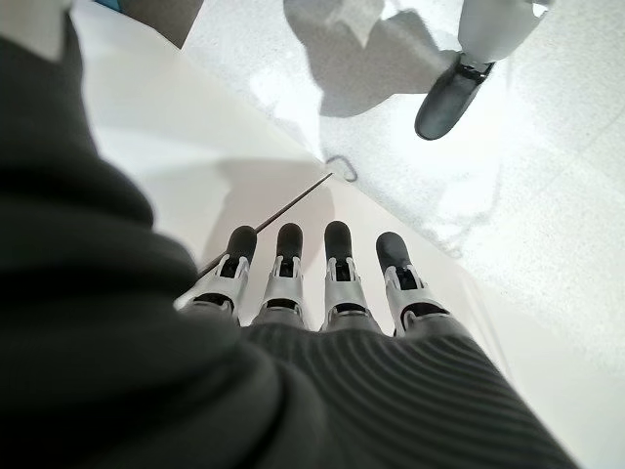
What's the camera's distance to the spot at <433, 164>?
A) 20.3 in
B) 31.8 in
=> A
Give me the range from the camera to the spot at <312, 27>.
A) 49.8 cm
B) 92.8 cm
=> A
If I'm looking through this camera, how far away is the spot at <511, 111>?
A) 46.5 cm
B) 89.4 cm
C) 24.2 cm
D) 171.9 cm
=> A
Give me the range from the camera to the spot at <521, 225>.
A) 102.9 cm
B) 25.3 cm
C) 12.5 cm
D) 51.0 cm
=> D
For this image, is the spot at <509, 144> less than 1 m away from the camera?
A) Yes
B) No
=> A
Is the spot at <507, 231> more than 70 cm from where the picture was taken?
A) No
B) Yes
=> A
